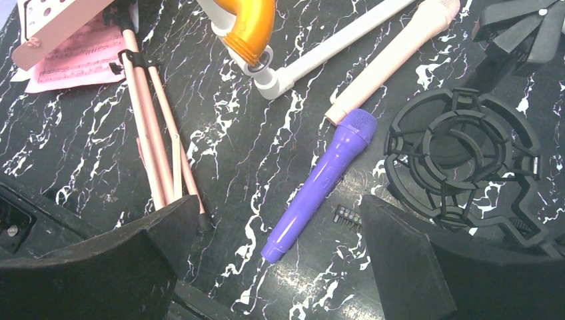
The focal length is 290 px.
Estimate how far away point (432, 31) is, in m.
0.388
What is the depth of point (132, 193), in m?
0.473
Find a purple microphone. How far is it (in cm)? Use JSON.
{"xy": [356, 129], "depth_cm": 36.4}
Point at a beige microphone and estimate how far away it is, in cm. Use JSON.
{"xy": [436, 13], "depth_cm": 37.9}
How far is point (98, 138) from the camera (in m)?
0.513
